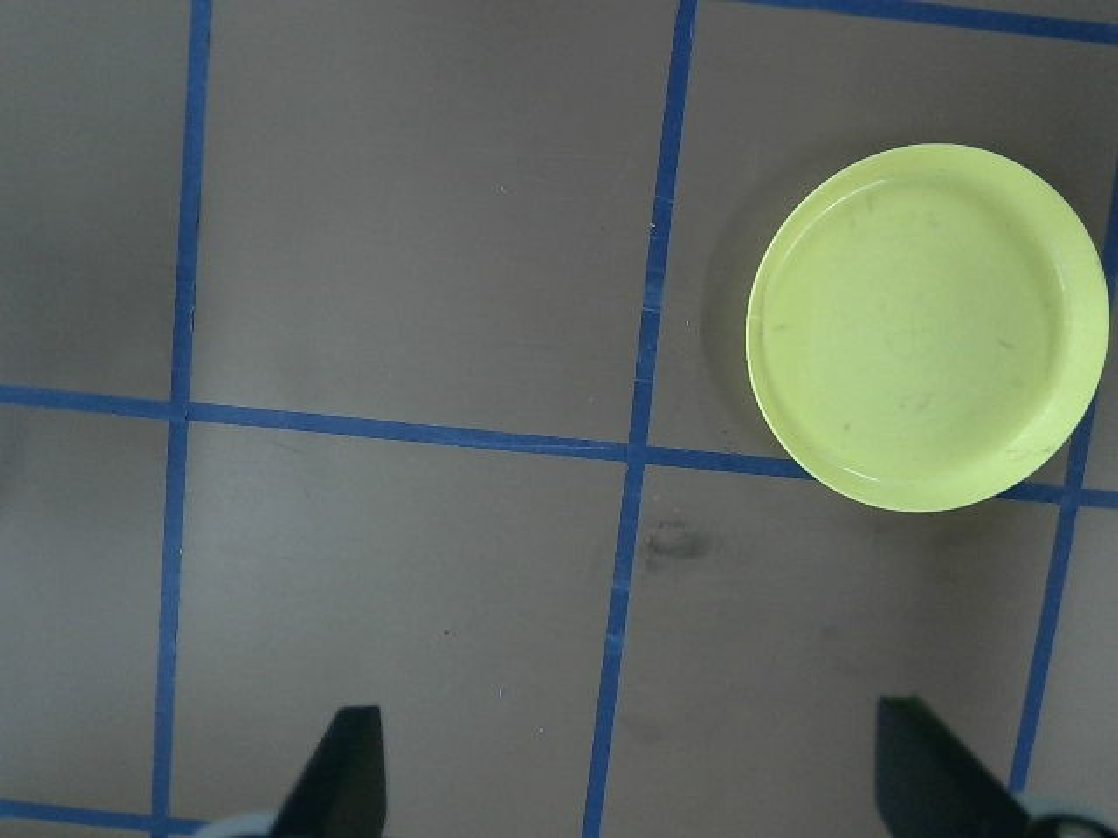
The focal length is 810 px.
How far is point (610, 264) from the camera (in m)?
0.420
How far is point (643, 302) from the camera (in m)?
0.422
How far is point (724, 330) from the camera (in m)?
0.424
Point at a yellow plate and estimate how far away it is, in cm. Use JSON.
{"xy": [924, 325], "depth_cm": 42.2}
